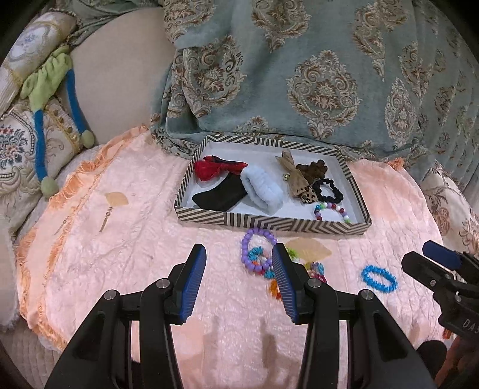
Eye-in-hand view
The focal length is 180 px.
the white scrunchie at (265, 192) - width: 4.6 cm
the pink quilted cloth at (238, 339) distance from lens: 16.7 cm
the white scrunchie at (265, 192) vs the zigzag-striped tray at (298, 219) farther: the white scrunchie
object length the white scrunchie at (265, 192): 8.9 cm
